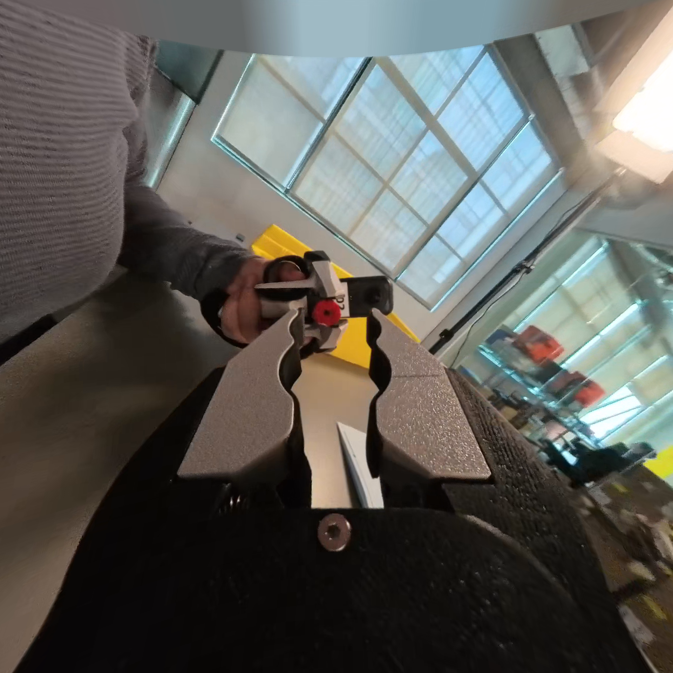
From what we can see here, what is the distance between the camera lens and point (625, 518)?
1974mm

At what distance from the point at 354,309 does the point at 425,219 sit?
3.235m

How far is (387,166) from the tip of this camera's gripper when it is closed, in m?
3.133

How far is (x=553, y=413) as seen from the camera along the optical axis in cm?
461.4

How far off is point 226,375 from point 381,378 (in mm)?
54

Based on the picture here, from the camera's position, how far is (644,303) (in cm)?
441.6

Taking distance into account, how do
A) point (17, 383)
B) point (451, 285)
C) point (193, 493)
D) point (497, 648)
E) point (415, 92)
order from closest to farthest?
1. point (497, 648)
2. point (193, 493)
3. point (17, 383)
4. point (415, 92)
5. point (451, 285)

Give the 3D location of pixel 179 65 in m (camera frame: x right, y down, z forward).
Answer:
(-0.604, -1.048, 1.090)

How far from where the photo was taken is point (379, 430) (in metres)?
0.073

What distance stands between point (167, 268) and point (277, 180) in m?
2.706

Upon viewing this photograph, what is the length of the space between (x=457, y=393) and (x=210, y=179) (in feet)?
9.711

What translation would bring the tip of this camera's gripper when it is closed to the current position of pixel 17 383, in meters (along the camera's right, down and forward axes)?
(-0.187, 0.041, 0.012)

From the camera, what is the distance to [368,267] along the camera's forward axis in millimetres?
3222

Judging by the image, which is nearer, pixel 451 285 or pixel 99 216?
pixel 99 216

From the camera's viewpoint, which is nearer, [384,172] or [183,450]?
[183,450]

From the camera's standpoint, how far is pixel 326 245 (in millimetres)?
2973

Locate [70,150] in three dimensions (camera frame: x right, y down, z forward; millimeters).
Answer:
(-140, -97, 148)

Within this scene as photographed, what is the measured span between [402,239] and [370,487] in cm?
325.3

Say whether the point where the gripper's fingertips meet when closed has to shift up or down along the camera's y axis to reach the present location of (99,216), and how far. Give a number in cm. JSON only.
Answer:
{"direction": "up", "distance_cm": 6.4}

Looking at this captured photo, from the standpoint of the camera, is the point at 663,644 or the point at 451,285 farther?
the point at 451,285

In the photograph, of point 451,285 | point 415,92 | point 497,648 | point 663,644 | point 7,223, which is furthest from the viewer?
point 451,285

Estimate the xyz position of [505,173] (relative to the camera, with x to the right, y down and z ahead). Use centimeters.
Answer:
(182.7, -176.2, 304.9)

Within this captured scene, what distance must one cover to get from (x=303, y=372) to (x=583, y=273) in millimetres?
5080

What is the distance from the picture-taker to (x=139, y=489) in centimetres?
6.1

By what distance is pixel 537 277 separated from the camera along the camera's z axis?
3.339m

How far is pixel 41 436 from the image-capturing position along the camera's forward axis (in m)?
0.154

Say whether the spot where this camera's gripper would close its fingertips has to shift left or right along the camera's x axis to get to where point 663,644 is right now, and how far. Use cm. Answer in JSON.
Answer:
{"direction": "right", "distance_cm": 186.0}
